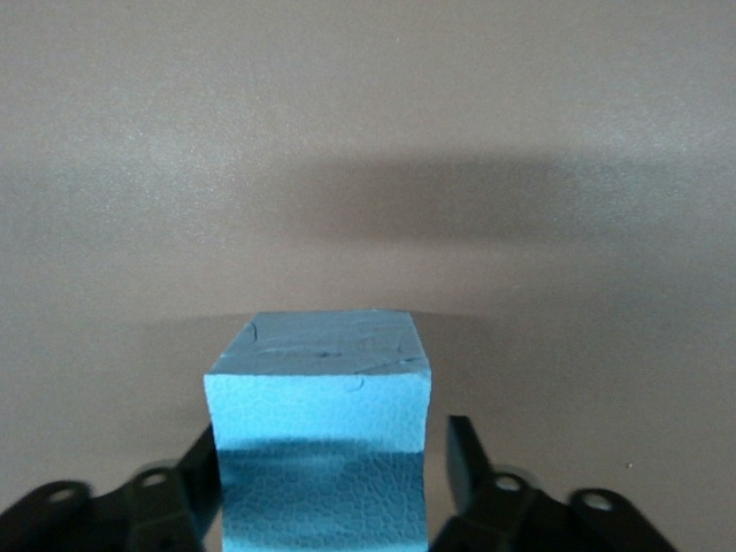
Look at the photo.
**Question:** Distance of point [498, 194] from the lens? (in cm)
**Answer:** 16.2 cm

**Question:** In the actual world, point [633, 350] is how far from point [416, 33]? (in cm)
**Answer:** 14.4 cm

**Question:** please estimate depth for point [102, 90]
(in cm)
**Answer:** 15.1 cm

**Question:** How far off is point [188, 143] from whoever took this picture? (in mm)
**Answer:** 155 mm

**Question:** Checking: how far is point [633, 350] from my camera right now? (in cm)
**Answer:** 17.6 cm

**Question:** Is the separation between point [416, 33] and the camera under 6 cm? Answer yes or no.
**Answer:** no

